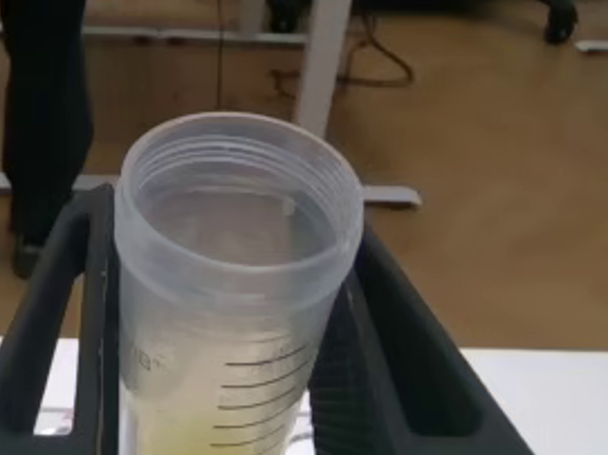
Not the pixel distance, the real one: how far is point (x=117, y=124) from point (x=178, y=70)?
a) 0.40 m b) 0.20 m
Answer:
a
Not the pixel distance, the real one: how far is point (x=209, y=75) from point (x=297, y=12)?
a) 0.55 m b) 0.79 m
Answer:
a
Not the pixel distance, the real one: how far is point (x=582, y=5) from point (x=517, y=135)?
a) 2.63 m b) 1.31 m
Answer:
b
